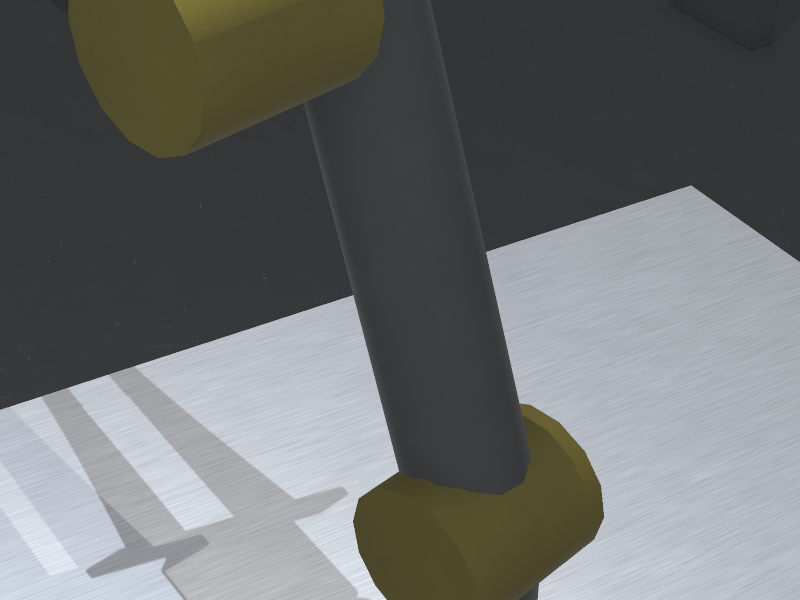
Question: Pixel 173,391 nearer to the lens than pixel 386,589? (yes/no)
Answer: no

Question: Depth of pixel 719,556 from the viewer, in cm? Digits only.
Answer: 74.7

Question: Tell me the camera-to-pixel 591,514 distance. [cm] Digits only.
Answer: 54.6

